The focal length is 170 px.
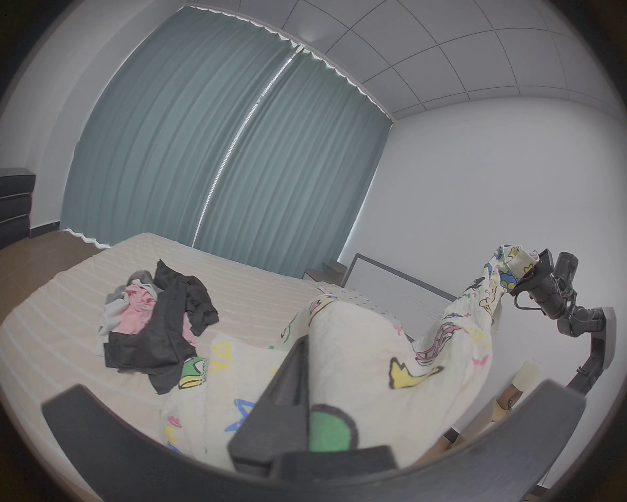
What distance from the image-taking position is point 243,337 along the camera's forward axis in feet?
1.85

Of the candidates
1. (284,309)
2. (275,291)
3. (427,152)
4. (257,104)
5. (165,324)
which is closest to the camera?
(165,324)

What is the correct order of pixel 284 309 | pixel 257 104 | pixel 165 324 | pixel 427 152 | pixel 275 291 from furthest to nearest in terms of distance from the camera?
pixel 427 152
pixel 257 104
pixel 275 291
pixel 284 309
pixel 165 324

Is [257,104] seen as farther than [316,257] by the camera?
No

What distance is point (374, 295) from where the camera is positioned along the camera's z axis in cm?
151.5

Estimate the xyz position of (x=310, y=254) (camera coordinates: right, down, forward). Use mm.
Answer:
(-27, 47, 2017)

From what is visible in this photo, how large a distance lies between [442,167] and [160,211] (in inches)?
104.36

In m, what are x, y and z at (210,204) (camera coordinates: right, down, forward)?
(-0.935, -0.426, 1.383)

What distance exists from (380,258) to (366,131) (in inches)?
64.72

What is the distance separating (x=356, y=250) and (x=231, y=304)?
152.3 centimetres

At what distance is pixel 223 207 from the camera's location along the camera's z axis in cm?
144.2

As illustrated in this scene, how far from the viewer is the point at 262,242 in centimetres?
170.1

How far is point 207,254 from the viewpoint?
119.8cm

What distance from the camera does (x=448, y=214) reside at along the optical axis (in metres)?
1.15

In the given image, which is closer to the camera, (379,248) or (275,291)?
(275,291)

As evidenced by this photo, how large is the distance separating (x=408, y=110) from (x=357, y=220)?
1.72 m

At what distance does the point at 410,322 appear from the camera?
1.16 metres

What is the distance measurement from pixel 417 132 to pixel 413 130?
94 mm

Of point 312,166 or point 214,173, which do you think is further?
point 312,166

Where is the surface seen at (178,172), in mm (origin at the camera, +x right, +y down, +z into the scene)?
(-1188, -699, 1174)

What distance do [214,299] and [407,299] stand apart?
1357 mm

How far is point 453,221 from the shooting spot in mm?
1103

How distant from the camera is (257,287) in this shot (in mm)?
1062
